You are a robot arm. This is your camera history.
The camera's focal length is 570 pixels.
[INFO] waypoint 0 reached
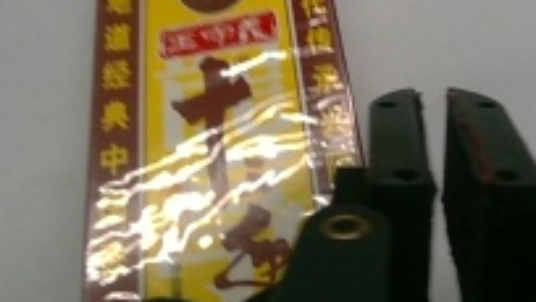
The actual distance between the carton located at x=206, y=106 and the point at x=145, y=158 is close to 18 mm.
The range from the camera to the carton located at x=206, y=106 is 137 mm.
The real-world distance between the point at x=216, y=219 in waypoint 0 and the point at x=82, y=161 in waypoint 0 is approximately 54 mm.
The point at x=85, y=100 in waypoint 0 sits 171 mm from the camera.
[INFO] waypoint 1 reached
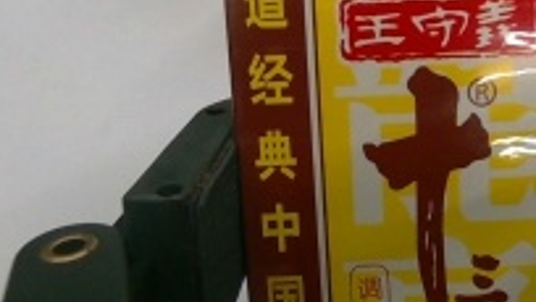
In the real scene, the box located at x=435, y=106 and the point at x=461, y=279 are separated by 24 mm, point to point.
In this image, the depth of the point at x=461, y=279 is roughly 76 mm.
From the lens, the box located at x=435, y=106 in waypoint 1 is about 72 mm away.
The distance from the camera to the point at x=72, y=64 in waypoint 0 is 177 mm.
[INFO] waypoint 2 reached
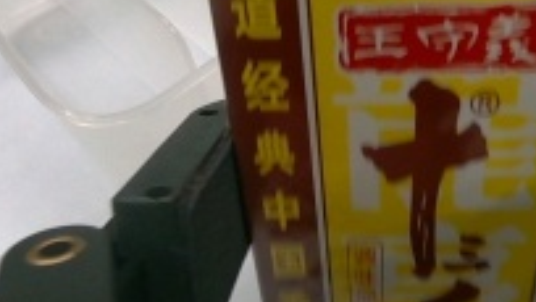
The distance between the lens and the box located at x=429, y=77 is 68 mm.
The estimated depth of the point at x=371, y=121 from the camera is 73 mm.
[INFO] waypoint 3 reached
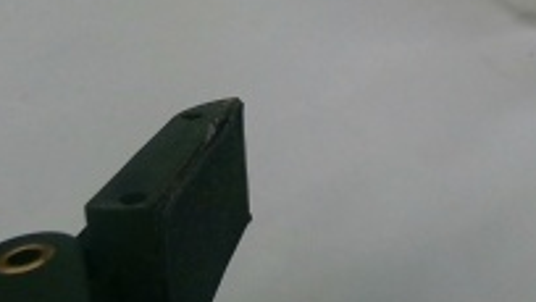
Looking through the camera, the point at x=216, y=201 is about 91 mm away.
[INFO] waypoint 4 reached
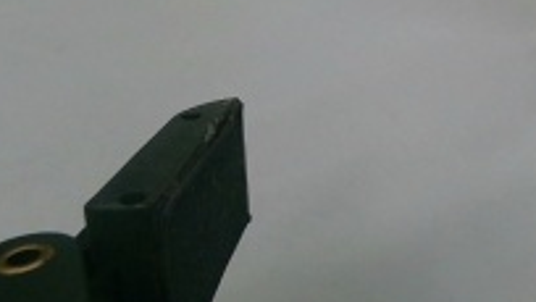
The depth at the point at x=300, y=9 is 231 mm.
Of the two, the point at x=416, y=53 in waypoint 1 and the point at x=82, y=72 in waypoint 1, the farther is the point at x=82, y=72 in waypoint 1.
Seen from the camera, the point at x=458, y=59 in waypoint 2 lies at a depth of 66 mm.
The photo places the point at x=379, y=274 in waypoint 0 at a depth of 63 mm.
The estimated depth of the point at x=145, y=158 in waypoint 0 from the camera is 136 mm.
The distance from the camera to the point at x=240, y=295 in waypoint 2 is 179 mm.
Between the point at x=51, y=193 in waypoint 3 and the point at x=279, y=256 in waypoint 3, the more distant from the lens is the point at x=51, y=193 in waypoint 3.
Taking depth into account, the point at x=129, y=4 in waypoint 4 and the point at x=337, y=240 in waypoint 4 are 137 mm apart.
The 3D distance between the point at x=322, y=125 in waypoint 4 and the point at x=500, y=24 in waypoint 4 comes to 85 mm.
